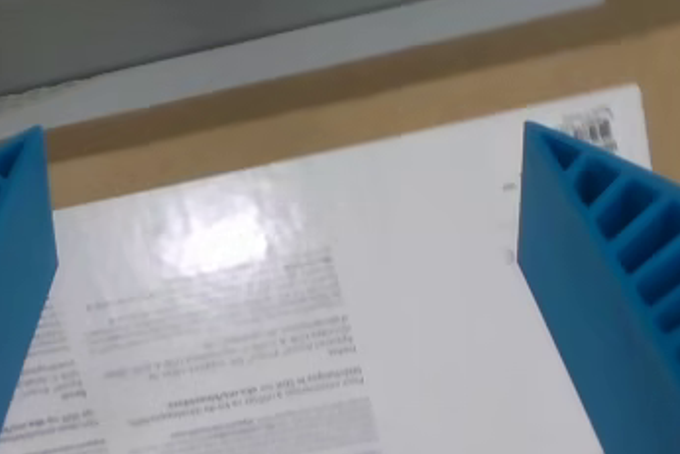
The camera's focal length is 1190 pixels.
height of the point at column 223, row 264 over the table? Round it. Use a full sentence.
The point at column 223, row 264 is 6 cm above the table.

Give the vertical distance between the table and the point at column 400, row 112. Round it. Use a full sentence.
Relative to the table, the height of the point at column 400, row 112 is 6 cm.

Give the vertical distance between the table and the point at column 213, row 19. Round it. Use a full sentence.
The point at column 213, row 19 is 0 cm above the table.

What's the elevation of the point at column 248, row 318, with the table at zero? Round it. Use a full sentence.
Relative to the table, the height of the point at column 248, row 318 is 6 cm.

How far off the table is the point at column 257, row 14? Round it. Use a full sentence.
Measured up from the table, the point at column 257, row 14 is at 0 cm.

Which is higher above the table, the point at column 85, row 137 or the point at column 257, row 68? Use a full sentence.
The one that's higher is the point at column 85, row 137.

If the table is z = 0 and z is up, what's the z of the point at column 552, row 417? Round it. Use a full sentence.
Relative to the table, the height of the point at column 552, row 417 is 6 cm.

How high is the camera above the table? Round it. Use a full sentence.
The camera is 34 cm above the table.

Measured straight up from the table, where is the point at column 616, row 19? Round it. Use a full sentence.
Relative to the table, the height of the point at column 616, row 19 is 5 cm.

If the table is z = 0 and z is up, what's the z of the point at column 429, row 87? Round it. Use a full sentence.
The point at column 429, row 87 is 6 cm above the table.

